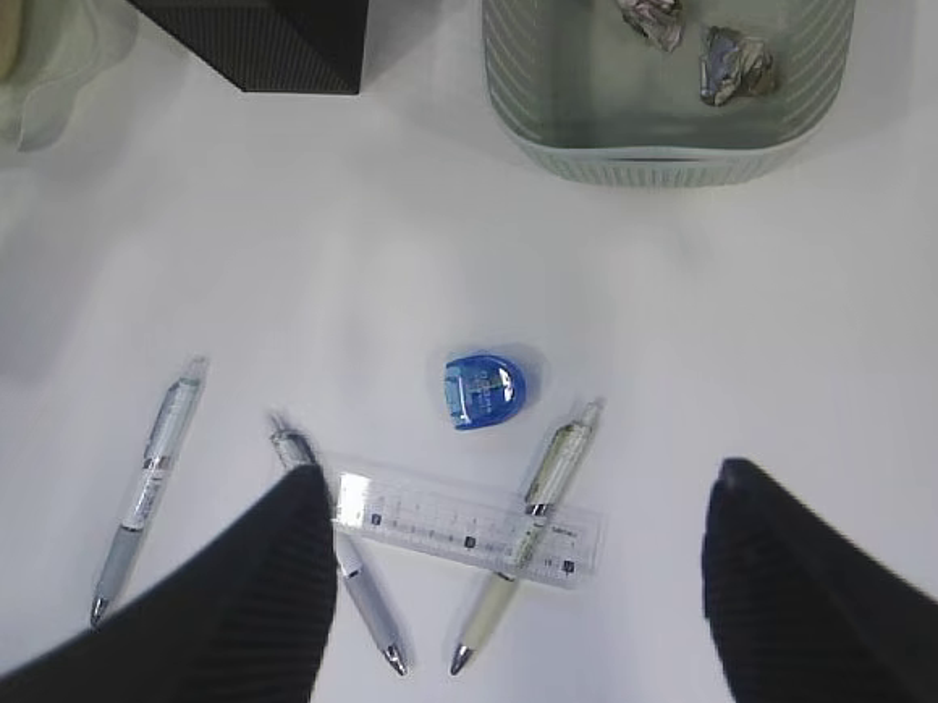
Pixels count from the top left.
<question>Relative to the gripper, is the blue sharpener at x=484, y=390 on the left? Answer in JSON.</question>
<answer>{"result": true}</answer>
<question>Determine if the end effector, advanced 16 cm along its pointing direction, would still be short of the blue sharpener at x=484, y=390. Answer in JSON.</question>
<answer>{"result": true}</answer>
